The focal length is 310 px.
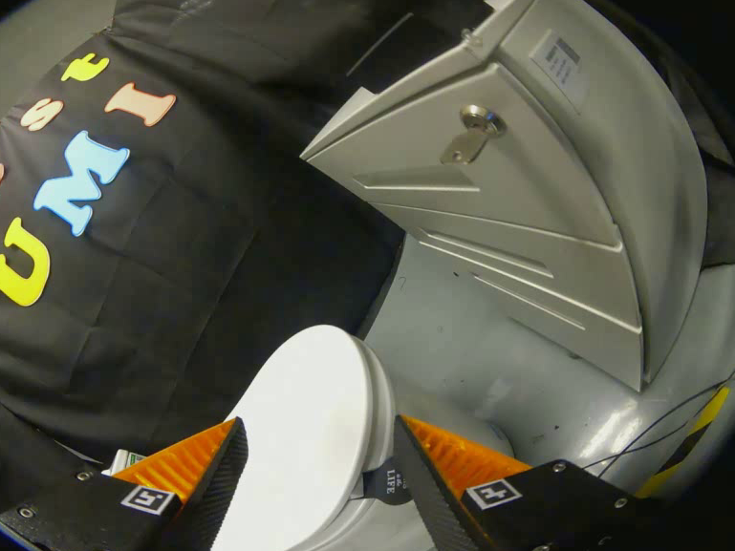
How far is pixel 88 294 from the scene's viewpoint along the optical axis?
28.22 inches

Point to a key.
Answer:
(469, 136)

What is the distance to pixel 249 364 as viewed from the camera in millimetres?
982

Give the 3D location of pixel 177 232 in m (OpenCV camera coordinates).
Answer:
(-0.599, -0.168, 0.860)

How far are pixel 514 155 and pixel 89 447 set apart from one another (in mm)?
1398

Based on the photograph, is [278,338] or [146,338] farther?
[278,338]

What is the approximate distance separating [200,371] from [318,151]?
0.923 m

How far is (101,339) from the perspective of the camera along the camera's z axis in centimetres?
73.3

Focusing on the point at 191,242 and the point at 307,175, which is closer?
the point at 191,242

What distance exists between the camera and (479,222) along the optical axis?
0.250 metres

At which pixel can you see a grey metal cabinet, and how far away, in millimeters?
(562,222), 155 millimeters

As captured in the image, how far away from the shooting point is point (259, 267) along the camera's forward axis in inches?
39.00

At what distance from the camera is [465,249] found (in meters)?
0.352

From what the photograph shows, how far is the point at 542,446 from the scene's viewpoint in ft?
1.378

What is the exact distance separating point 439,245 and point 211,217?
789mm

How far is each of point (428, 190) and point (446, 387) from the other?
60.8 cm

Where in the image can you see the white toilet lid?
(304, 453)

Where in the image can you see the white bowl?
(362, 534)

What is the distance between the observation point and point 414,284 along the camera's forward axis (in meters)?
1.077

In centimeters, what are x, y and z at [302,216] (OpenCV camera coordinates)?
(-22.1, -23.8, 105.3)
